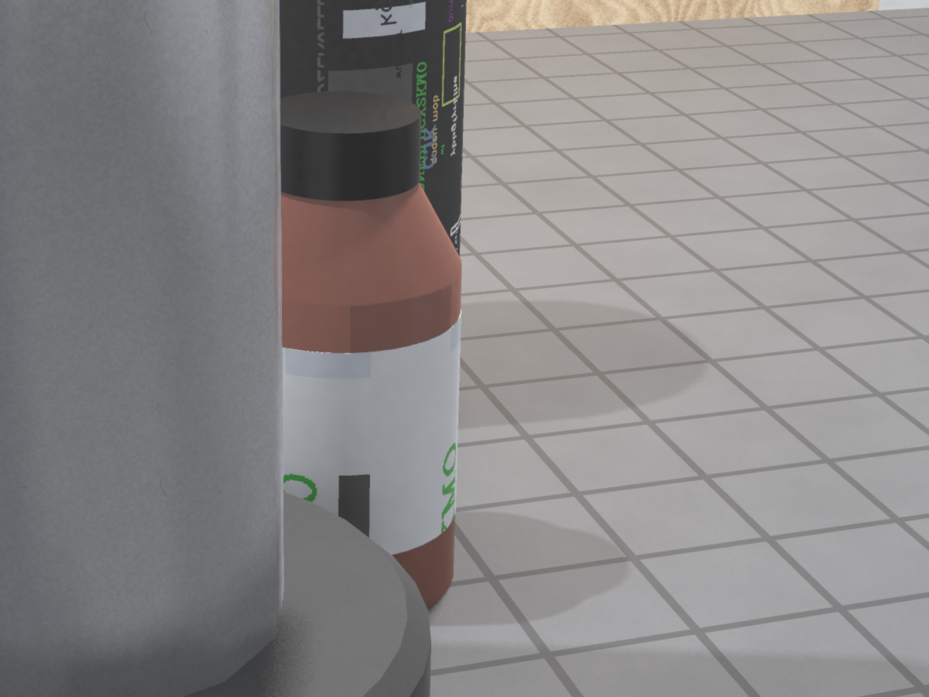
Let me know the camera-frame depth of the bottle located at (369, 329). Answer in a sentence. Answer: The bottle located at (369, 329) is at a depth of 378 millimetres.
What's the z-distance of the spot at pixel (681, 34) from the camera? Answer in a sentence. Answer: From the lens, the spot at pixel (681, 34) is about 883 millimetres away.
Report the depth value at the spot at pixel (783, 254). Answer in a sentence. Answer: The spot at pixel (783, 254) has a depth from the camera of 616 millimetres.
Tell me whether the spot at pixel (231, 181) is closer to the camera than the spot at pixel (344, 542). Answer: yes
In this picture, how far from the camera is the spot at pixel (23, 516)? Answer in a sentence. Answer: The spot at pixel (23, 516) has a depth from the camera of 290 millimetres.
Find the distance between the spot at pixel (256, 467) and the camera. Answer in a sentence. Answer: From where the picture was taken, the spot at pixel (256, 467) is about 311 millimetres away.
